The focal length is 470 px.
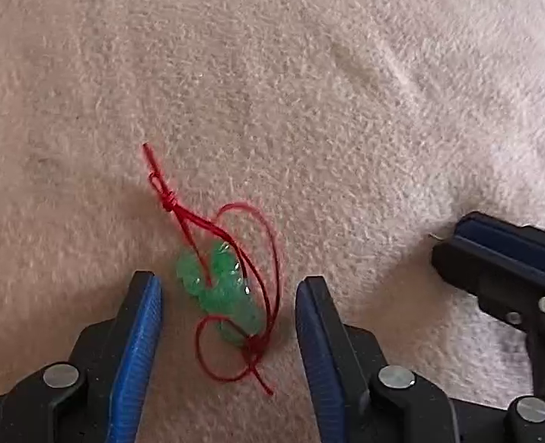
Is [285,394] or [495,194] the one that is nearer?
[285,394]

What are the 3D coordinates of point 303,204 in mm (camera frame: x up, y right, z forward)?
(5, 10, 145)

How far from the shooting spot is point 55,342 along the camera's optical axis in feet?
0.352

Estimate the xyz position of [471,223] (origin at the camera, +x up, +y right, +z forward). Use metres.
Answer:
(-0.002, 0.070, 0.155)

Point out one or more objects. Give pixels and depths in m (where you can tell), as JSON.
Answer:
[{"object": "green pendant", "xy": [220, 287], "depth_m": 0.125}, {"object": "red cord", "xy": [262, 237]}]

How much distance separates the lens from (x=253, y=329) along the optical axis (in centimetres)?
12.5

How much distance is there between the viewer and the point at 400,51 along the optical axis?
18.8 cm

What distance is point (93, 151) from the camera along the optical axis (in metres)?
0.129

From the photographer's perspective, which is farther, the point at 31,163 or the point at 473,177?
the point at 473,177

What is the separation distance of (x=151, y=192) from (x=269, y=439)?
7.6 centimetres

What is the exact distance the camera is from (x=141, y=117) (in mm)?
139

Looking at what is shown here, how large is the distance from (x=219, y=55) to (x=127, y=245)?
7.6 centimetres

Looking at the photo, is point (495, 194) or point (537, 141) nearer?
point (495, 194)

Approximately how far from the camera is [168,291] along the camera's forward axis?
0.400ft

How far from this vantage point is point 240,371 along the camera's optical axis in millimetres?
120

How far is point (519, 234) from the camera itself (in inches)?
5.73

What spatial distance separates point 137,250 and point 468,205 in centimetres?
11.8

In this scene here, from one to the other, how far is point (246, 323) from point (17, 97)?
0.098 meters
